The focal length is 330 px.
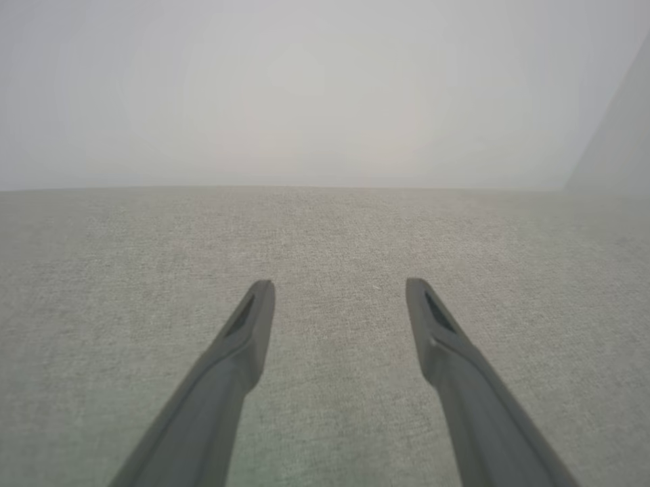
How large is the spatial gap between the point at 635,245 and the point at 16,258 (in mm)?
518

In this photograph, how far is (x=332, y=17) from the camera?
41.3cm

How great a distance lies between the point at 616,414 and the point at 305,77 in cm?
46.8

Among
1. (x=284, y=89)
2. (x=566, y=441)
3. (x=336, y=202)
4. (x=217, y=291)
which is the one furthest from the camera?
(x=284, y=89)

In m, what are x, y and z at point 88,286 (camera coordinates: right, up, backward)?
(-0.147, -0.027, -0.211)

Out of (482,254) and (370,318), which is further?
(482,254)

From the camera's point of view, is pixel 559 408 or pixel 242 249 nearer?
pixel 559 408

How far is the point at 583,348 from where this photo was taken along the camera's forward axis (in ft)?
0.63

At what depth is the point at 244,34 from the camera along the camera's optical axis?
1.334ft

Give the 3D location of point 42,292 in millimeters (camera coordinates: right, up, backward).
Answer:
(-171, -30, -206)

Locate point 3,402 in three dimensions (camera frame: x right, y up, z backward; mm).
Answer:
(-145, -72, -151)

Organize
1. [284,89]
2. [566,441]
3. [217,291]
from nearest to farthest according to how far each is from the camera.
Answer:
[566,441] → [217,291] → [284,89]

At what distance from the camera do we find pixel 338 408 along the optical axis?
15.6 centimetres

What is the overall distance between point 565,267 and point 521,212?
97 millimetres

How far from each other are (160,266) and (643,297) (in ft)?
1.17

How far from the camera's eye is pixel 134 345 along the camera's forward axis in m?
0.18

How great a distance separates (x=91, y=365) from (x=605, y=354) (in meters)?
0.29

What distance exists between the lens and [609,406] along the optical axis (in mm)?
163

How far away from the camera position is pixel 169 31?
1.283 feet

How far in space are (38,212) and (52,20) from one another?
249 mm

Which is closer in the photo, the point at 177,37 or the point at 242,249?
the point at 242,249

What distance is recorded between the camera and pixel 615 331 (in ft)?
0.67

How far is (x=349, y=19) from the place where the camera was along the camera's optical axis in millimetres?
417
